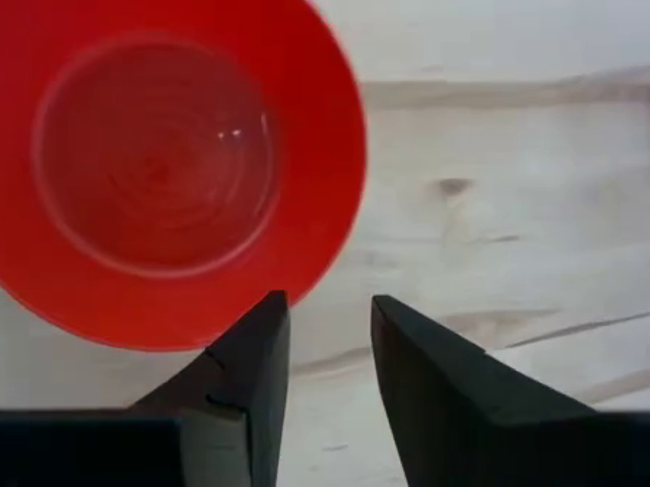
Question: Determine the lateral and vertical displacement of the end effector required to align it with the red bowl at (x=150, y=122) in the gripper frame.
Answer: left: 2.4 inches / up: 1.3 inches

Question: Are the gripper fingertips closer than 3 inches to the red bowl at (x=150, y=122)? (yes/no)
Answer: no

